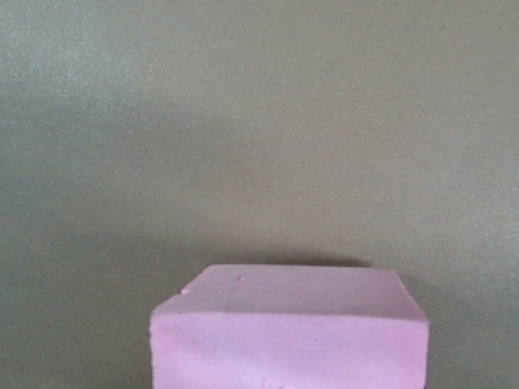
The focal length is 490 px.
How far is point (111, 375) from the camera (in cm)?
17.5
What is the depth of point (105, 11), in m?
0.17
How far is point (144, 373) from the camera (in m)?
0.18
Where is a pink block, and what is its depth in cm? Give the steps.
Location: (291, 367)
Edge pixels: (154, 384), (424, 384)
Size in the image = 424 - 154 = 270 px
Actual size ~ 6.1 cm
Depth = focal length * actual size / size in the image = 490 * 6.1 / 270 = 11.1 cm
